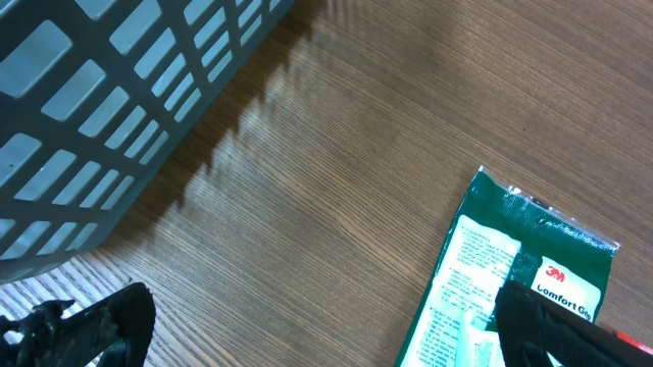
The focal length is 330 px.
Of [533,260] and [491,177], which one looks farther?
[491,177]

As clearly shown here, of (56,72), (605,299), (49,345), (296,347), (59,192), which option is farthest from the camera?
(605,299)

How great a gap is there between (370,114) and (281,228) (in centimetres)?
12.6

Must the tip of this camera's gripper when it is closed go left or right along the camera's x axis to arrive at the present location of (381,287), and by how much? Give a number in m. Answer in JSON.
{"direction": "right", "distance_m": 0.043}

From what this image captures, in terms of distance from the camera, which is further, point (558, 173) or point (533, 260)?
point (558, 173)

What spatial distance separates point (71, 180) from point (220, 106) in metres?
0.14

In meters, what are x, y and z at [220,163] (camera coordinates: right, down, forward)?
(-0.088, -0.017, 0.274)

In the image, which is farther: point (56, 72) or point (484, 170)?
point (484, 170)

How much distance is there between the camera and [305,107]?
0.949 feet

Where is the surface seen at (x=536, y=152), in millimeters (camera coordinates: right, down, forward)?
(187, -29, 295)

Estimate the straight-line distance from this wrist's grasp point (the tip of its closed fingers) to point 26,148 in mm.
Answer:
131

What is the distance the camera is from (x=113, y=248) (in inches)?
10.03

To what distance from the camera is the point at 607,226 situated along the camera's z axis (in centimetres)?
28.5

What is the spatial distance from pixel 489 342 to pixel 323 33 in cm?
29.2

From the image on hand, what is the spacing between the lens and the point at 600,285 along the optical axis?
0.874ft

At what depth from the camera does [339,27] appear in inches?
12.14

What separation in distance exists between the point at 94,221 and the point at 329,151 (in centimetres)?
17.4

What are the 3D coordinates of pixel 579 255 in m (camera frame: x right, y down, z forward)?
(0.206, 0.058, 0.269)

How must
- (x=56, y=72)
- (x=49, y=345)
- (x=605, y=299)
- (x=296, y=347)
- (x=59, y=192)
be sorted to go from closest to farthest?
(x=49, y=345), (x=56, y=72), (x=59, y=192), (x=296, y=347), (x=605, y=299)

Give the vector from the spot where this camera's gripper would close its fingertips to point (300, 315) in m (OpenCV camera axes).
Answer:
(-0.020, 0.067, 0.158)

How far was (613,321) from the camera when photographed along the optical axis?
26.8 cm

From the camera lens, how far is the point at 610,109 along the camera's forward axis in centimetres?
30.9

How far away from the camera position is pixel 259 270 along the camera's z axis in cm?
25.8

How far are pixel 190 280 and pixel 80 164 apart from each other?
0.12 m

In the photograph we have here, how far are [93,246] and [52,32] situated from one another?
17.5 centimetres

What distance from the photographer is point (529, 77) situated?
0.31 metres

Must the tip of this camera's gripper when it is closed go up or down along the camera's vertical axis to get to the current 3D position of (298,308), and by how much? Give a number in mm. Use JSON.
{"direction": "down", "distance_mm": 62}
